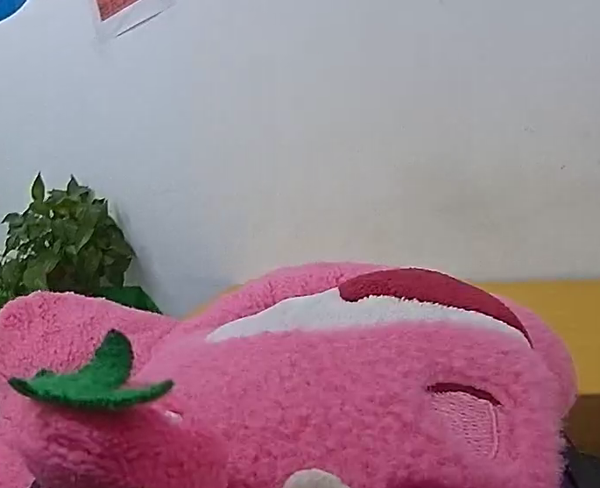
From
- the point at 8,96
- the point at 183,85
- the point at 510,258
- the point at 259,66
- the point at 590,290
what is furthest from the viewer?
the point at 8,96

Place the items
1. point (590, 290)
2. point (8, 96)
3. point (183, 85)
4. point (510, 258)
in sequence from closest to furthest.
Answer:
point (590, 290)
point (510, 258)
point (183, 85)
point (8, 96)

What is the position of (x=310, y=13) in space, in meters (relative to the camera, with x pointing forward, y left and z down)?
(0.893, -0.016, -0.409)

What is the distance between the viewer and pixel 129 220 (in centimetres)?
137.6

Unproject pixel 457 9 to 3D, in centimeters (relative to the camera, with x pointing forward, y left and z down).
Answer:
(75.4, -24.2, -36.7)

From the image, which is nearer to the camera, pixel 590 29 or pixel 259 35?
pixel 590 29

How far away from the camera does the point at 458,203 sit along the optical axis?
2.884ft

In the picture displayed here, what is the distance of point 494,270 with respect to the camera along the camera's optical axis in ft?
2.910

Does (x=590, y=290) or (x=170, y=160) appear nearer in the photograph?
(x=590, y=290)

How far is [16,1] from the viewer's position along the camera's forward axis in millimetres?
1343

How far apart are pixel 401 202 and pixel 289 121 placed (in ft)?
0.863

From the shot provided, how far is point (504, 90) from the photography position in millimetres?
766

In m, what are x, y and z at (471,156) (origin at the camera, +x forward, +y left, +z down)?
(0.836, -0.278, -0.143)

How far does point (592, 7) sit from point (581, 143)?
210 mm

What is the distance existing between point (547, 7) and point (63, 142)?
128.3 centimetres

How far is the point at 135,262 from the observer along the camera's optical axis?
1428 mm

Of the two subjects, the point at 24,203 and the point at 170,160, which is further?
the point at 24,203

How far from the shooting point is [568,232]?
78.9 centimetres

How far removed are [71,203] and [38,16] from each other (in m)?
0.558

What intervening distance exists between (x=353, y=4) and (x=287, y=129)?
27.3 cm

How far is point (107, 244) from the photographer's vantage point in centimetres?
134.2

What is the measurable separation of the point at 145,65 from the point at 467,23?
729 millimetres

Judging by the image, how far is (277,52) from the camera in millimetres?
958
